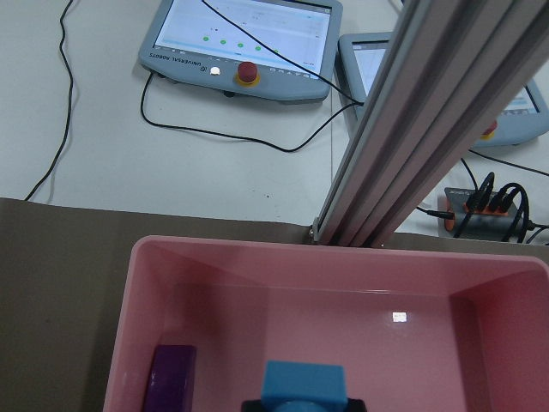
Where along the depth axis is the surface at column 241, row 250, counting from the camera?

around 0.315 meters

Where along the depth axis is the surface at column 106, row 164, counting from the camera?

around 0.565 meters

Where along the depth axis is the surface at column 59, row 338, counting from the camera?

around 0.365 meters

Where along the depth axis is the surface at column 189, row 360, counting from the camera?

around 0.338 meters

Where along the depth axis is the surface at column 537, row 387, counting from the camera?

around 0.310 meters

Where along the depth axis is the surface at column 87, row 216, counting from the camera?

around 0.416 meters

